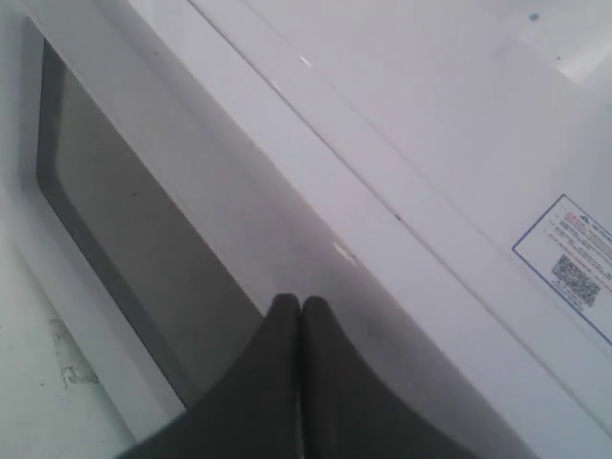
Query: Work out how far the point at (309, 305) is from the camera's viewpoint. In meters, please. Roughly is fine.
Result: 0.11
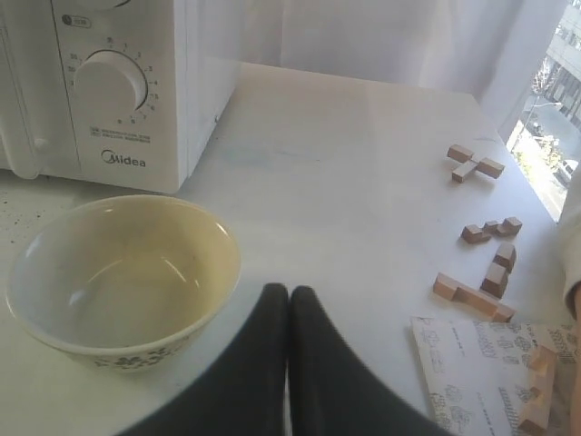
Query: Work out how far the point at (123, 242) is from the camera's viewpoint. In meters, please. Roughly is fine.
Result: 0.32
